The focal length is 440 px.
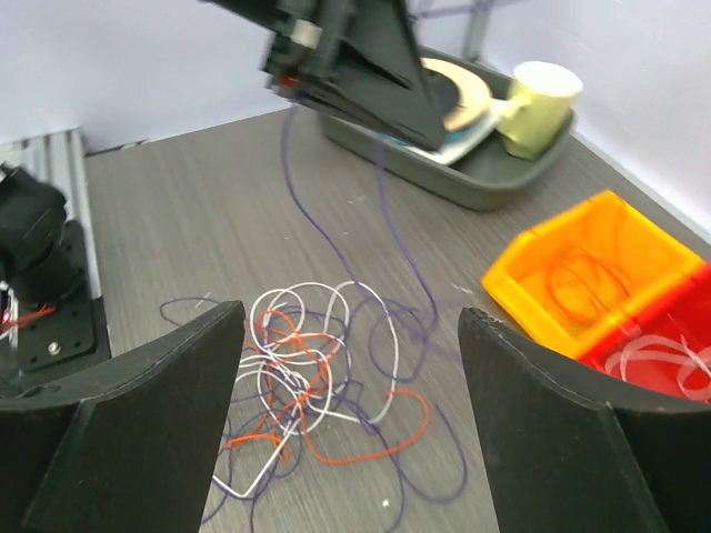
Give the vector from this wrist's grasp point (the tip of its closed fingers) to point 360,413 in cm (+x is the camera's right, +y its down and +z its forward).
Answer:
(0.6, 12.1, 25.8)

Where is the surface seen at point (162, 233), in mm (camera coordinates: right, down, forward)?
(-243, -40, 541)

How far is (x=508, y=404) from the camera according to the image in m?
0.102

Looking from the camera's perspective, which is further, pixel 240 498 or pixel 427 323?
pixel 427 323

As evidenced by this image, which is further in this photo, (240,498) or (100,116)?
(100,116)

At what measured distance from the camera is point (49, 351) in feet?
1.397

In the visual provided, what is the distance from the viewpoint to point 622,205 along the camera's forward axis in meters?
0.473

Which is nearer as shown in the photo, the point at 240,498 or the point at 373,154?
the point at 240,498

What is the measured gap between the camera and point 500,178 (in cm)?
61.2

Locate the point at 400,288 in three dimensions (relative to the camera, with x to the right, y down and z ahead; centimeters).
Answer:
(4.9, 2.5, 49.6)

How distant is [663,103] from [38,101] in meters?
0.870

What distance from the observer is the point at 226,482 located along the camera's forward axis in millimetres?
368

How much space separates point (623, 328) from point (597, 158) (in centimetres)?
36.7

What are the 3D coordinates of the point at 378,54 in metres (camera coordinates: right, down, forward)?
(0.010, -0.102, 0.209)

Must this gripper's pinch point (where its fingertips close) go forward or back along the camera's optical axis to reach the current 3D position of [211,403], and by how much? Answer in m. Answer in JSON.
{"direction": "back", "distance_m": 0.030}

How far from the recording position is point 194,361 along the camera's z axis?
107 mm

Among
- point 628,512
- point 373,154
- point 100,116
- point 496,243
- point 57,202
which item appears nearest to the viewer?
point 628,512

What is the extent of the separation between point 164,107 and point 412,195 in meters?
0.430

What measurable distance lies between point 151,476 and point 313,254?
443 mm

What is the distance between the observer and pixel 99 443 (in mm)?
68

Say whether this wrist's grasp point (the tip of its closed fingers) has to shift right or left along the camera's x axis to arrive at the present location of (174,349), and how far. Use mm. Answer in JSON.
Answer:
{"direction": "left", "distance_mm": 39}

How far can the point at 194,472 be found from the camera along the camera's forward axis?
0.107m

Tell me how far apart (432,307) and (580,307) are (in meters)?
0.164

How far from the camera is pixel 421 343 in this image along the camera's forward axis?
45.3 centimetres

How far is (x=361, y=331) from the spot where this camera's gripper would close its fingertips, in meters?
0.316

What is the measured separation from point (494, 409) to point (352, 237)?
440 mm

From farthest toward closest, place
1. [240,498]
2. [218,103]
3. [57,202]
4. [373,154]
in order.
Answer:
[218,103] → [373,154] → [57,202] → [240,498]
